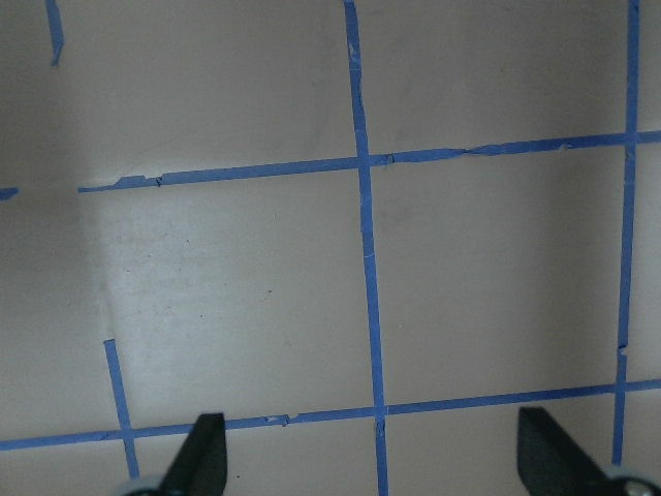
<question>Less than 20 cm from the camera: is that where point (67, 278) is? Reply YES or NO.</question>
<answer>NO.</answer>
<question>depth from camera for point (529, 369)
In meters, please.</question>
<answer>0.467 m.</answer>
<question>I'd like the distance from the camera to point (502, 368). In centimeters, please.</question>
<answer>46.6 cm.</answer>
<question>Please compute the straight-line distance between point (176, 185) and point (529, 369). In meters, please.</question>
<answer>0.374 m.</answer>
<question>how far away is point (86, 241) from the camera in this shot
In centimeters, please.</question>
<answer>43.0 cm.</answer>
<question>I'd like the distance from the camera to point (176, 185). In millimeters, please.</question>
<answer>423 mm.</answer>
